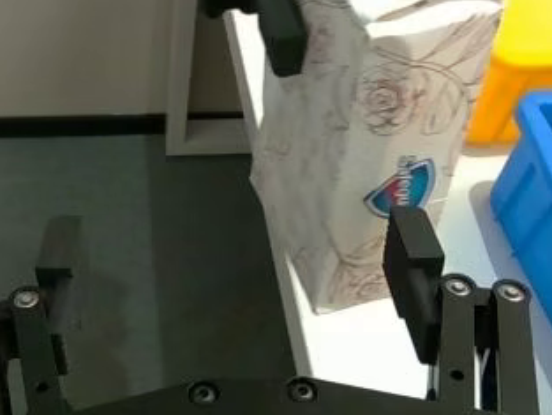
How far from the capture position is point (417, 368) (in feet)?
1.153

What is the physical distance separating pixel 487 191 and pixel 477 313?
0.919 feet

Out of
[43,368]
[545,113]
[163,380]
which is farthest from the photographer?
[163,380]

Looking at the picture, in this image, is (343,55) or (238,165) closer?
(343,55)

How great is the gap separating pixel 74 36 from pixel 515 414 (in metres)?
1.087

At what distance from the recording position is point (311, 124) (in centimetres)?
18.9

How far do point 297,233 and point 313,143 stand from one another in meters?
0.037

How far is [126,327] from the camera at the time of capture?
3.538 ft

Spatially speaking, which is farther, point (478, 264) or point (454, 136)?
point (478, 264)

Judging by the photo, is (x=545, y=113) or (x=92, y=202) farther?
(x=92, y=202)

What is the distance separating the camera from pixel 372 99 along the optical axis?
159 mm

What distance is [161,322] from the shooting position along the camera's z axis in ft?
3.580

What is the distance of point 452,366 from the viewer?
14.7 centimetres

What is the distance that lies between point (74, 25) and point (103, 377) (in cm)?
55.6

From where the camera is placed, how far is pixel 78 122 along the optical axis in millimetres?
1263

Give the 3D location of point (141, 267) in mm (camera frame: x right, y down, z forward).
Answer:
(-223, 99, 1143)

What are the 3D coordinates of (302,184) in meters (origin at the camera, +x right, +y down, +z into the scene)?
(0.007, -0.007, 0.203)

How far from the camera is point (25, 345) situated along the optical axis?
0.466 ft

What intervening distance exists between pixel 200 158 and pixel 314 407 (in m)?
1.191

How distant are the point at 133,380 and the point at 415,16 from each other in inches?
37.82

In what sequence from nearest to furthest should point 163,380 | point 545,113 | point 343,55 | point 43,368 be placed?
point 43,368 → point 343,55 → point 545,113 → point 163,380

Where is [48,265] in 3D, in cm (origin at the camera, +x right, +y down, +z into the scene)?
(-5.1, 1.3, 15.4)

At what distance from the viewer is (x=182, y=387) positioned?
127 millimetres
